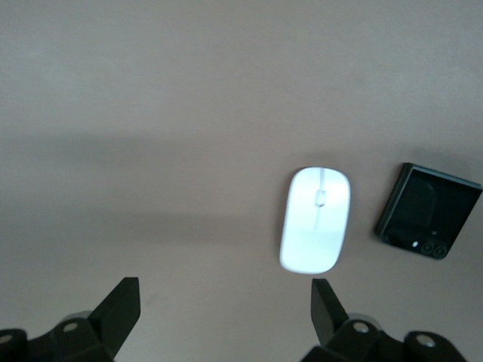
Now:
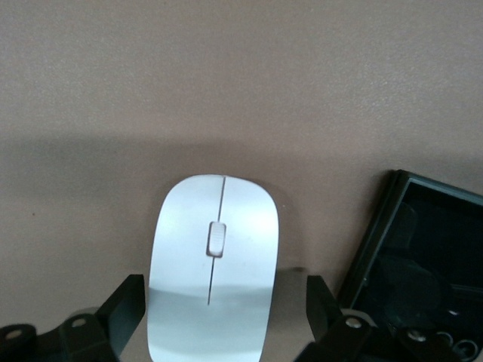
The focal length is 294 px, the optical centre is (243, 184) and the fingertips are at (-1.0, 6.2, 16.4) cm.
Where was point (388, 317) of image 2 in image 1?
[400, 237]
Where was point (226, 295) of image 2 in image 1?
[323, 224]
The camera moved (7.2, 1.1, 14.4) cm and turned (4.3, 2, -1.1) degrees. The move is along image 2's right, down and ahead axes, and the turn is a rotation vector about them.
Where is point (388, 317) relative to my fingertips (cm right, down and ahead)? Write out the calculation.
In image 1: (400, 237)
Lens distortion: small
With the camera's turn undone = (400, 237) rotated by (-4.3, -2, 1.1) degrees = (388, 262)
Disparity in y = 262 − 317 = -55 px
Pixels from centre = 262 − 184 = 78 px
Depth = (focal length × move down − pixels from centre × move ahead) ÷ disparity = (294 × 1.1 − 78 × 14.4) ÷ (-55) = (323.4 − 1123.2) ÷ (-55) = -799.8 ÷ (-55) = 14.5 cm
Right of the camera = (x − centre x) × depth ÷ focal length = (388 − 243) × 14.5 ÷ 294 = 7.2 cm
Down from the camera = (y − centre y) × depth ÷ focal length = (317 − 184) × 14.5 ÷ 294 = 6.6 cm
From the fingertips = (right, down, depth) − fingertips = (7.2, 6.6, 14.5) − (-1.0, 6.2, 16.4) = (8.2, 0.4, -1.9) cm
Between the fingers? no
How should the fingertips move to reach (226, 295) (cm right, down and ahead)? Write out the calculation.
In image 1: (323, 224)
Lens distortion: small
With the camera's turn undone = (323, 224) rotated by (-4.3, -2, 1.1) degrees = (312, 248)
Disparity in x = 312 − 226 = 86 px
Pixels from centre = 312 − 243 = 69 px
Depth = (focal length × move right − pixels from centre × move ahead) ÷ disparity = (294 × 7.2 − 69 × 14.4) ÷ 86 = (2116.8 − 993.6) ÷ 86 = 1123.2 ÷ 86 = 13.1 cm
Right of the camera = (x − centre x) × depth ÷ focal length = (226 − 243) × 13.1 ÷ 294 = -0.8 cm
Down from the camera = (y − centre y) × depth ÷ focal length = (295 − 184) × 13.1 ÷ 294 = 4.9 cm
From the fingertips = (right, down, depth) − fingertips = (-0.8, 4.9, 13.1) − (-1.0, 6.2, 16.4) = (0.2, -1.3, -3.3) cm
Between the fingers? maybe
